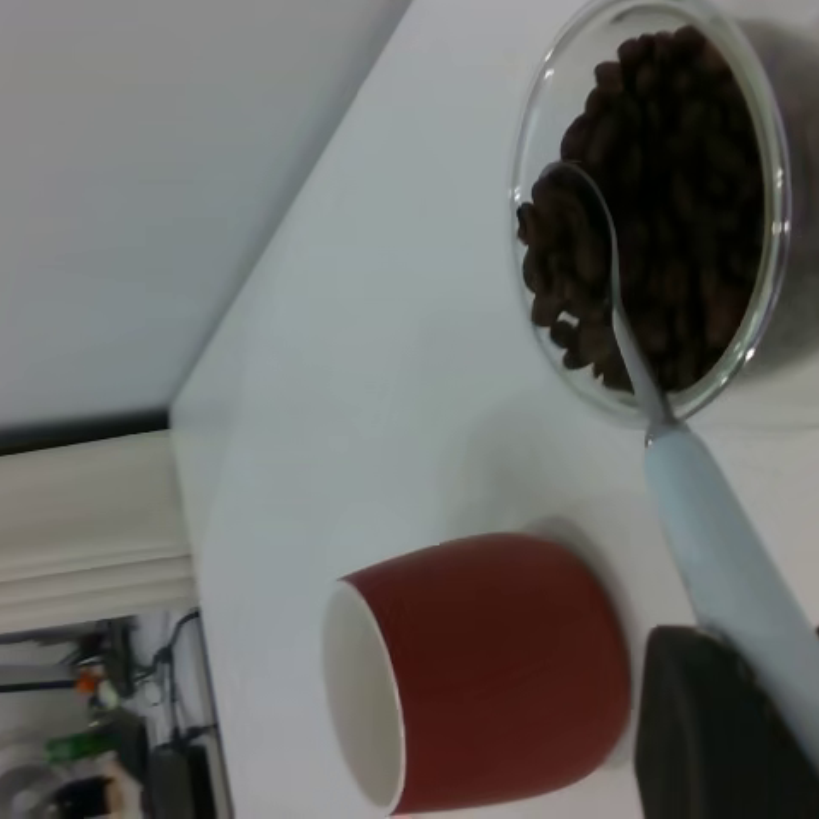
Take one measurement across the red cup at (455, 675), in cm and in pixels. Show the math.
True size ≈ 10.9 cm
Edges: (328, 701), (623, 642)
Size in the image = sqrt((623 - 328)^2 + (701 - 642)^2) = 301 px
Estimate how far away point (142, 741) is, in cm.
184.7
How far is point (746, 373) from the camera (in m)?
0.203
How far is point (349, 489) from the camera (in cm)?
57.8
